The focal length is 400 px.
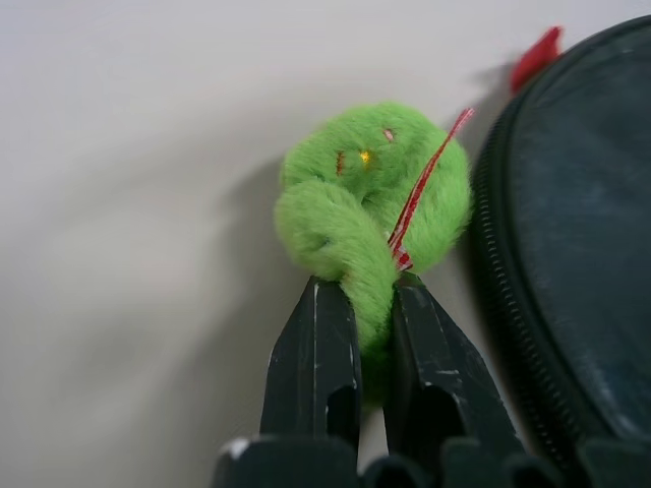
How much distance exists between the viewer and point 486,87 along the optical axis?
14.1 cm

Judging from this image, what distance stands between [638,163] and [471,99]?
55 millimetres

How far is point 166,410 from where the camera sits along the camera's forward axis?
88mm

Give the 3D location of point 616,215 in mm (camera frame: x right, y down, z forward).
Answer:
(85, -9, 114)

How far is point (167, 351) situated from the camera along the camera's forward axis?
9.5 cm

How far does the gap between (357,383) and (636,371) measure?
77mm

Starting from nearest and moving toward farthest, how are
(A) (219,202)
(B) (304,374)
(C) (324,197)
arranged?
(B) (304,374), (C) (324,197), (A) (219,202)

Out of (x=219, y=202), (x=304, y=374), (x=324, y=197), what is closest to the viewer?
(x=304, y=374)

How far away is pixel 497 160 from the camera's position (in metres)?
0.117

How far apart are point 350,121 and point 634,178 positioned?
0.090 m

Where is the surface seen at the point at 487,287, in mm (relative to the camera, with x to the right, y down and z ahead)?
(44, 11, 107)

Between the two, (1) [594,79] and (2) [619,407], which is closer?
(2) [619,407]

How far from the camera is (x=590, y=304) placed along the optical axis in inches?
3.96

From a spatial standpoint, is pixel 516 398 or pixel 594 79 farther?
pixel 594 79

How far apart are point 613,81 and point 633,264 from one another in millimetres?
65

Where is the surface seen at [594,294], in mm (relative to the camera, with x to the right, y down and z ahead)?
(70, 12, 102)

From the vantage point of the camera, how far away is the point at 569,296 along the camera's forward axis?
0.100 m

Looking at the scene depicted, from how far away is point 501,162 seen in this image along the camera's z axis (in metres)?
0.115

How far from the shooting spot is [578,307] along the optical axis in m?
0.099

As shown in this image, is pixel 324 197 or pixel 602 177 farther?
pixel 602 177

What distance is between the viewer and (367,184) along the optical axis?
101mm

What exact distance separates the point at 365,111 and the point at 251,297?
0.184 ft

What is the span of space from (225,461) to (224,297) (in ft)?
0.179
